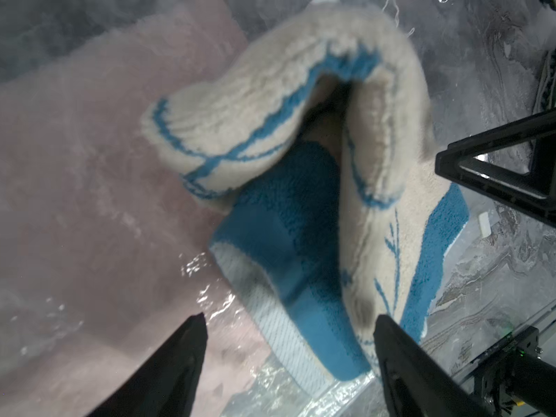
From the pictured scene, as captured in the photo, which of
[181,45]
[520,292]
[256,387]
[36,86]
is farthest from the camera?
[520,292]

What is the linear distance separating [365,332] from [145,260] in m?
0.12

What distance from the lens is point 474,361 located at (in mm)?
313

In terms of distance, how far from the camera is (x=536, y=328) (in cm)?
38.4

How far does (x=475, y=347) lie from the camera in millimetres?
312

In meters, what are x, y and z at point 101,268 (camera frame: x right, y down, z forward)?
(-0.092, 0.029, 0.129)

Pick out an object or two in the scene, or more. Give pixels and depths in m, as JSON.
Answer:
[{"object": "pink towel", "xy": [70, 180], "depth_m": 0.120}]

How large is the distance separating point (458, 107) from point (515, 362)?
1.210 feet

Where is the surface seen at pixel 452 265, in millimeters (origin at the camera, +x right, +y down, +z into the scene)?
(208, 63, 268)

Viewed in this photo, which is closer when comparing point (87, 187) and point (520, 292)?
point (87, 187)

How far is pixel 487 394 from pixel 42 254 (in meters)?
0.49

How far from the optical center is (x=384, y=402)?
238 mm

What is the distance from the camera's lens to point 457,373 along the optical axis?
0.969ft

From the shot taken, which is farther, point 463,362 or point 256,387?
point 463,362

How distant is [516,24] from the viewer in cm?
28.9

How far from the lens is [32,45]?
109 mm

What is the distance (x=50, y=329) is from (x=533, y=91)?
58.7 cm

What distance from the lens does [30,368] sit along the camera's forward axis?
4.81 inches
